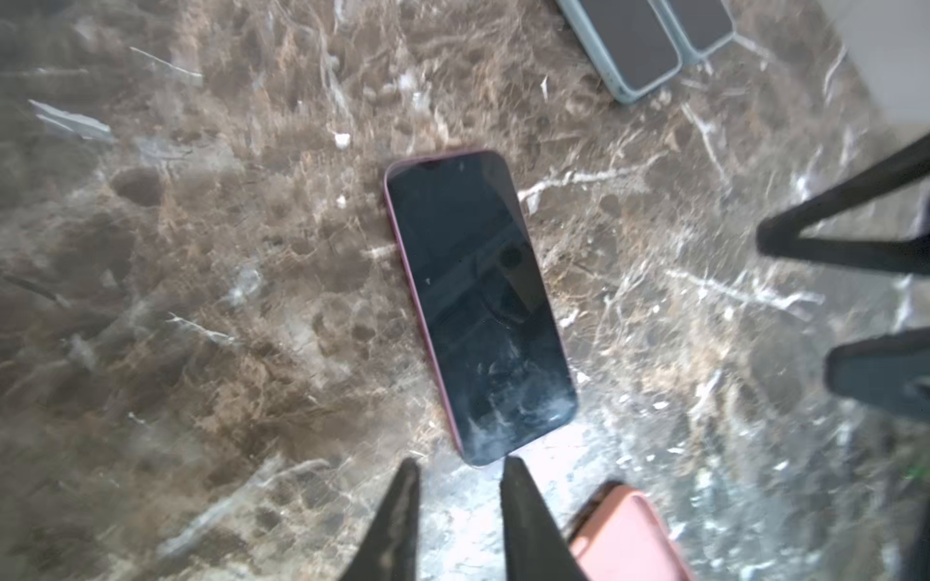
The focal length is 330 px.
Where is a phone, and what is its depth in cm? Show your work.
Pixel: (453, 204)
Edge pixels: (438, 156), (523, 444)
Apparent size = sqrt((523 - 438)^2 + (444 - 156)^2) = 300 px
True size: about 14.9 cm
Depth = focal length * true size / apparent size = 330 * 14.9 / 300 = 16.4 cm
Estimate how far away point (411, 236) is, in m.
0.164
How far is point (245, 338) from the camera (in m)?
0.139
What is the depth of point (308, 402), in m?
0.143
